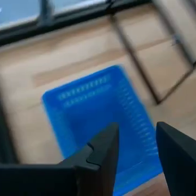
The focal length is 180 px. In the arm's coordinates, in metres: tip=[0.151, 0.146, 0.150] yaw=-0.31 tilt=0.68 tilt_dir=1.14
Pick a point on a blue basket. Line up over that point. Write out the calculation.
Blue basket: pixel (96, 117)
Going straight down, the gripper lands at: (120, 147)
Offset right in the picture ≈ -0.039 m
Offset up in the picture ≈ 0.046 m
Picture right, in the arm's axes = (cos(yaw), sin(yaw)) = (cos(-0.31), sin(-0.31)) = (0.952, -0.305)
Picture up, in the arm's axes = (-sin(yaw), cos(yaw)) = (0.305, 0.952)
Move = offset right * picture right + offset up * picture up = -0.039 * (0.952, -0.305) + 0.046 * (0.305, 0.952) = (-0.023, 0.056) m
New position = tip + move = (0.151, 0.146) + (-0.023, 0.056) = (0.128, 0.202) m
Length of the move = sqrt((-0.023)^2 + 0.056^2) = 0.061 m
Lined up before moving (within 0.02 m)? 0.061 >= 0.02, so no
